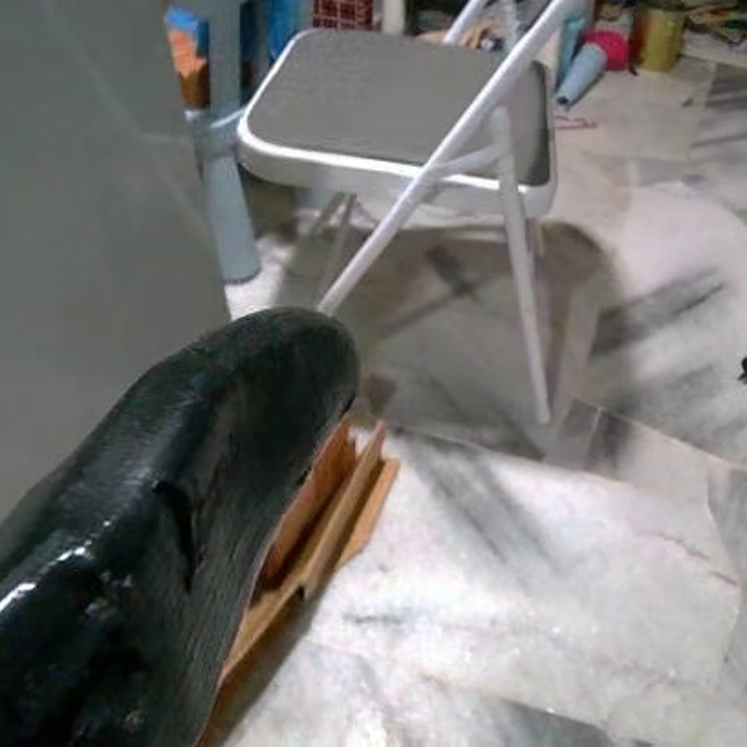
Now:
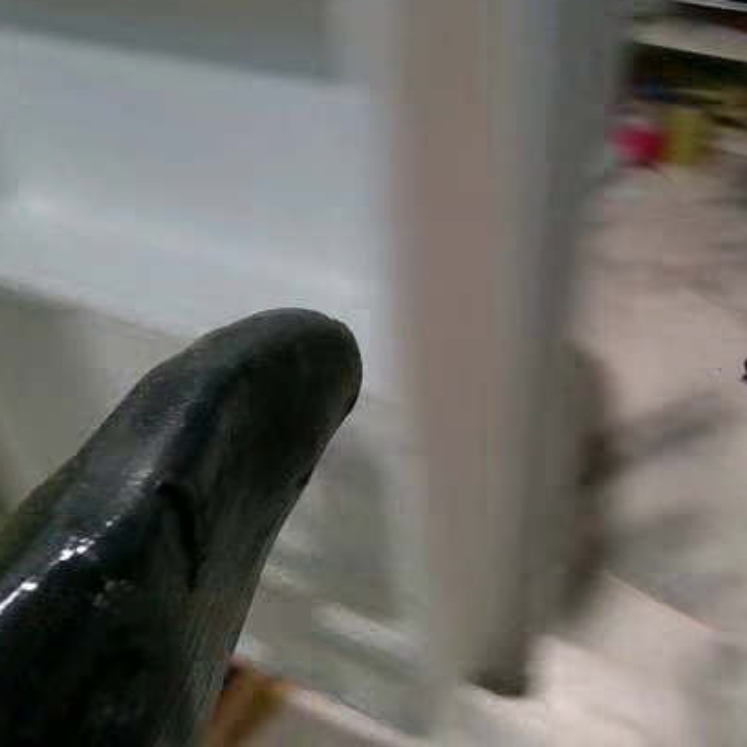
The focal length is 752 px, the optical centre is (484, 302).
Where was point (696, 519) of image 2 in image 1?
[704, 373]
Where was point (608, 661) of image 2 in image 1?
[641, 488]
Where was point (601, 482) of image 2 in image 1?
[618, 345]
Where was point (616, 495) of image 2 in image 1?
[632, 355]
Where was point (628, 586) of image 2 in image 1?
[652, 429]
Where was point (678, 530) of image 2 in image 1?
[690, 382]
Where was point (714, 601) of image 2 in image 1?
[726, 438]
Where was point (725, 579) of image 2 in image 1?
[734, 420]
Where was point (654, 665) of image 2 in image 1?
[680, 489]
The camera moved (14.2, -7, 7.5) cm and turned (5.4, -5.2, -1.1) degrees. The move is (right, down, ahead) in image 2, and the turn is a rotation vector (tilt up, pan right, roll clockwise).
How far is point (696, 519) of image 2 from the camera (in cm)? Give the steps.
Same point in image 1: (704, 373)
Lens distortion: small
With the camera's turn undone = (704, 373) rotated by (-5.4, 5.2, 1.1) degrees = (782, 454)
Disparity in x = 782 - 696 = 86 px
Pixels from centre = 782 - 484 = 298 px
Depth = (focal length * move right - pixels from centre * move ahead) / disparity = (752 * 14.2 - 298 * 7.5) / 86 = (10678.4 - 2235) / 86 = 8443.4 / 86 = 98.2 cm
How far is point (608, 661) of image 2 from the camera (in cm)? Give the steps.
Same point in image 1: (641, 488)
Lens distortion: small
With the camera's turn undone = (641, 488) rotated by (-5.4, 5.2, 1.1) degrees = (715, 575)
Disparity in x = 715 - 608 = 107 px
Pixels from centre = 715 - 484 = 231 px
Depth = (focal length * move right - pixels from centre * move ahead) / disparity = (752 * 14.2 - 231 * 7.5) / 107 = (10678.4 - 1732.5) / 107 = 8945.9 / 107 = 83.6 cm
